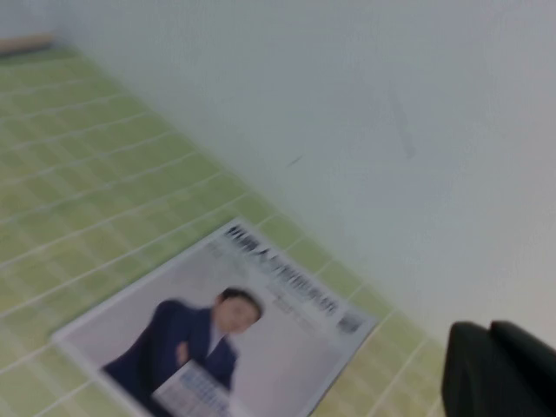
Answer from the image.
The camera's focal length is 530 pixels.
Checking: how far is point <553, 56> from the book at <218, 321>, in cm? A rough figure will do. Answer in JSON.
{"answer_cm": 38}
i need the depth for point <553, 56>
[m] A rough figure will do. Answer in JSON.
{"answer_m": 0.43}
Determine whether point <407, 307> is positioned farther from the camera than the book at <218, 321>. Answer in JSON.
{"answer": true}
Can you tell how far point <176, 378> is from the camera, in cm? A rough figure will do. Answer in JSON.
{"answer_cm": 47}
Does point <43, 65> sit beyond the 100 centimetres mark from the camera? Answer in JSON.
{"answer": false}
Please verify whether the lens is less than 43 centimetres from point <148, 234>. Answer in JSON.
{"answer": false}
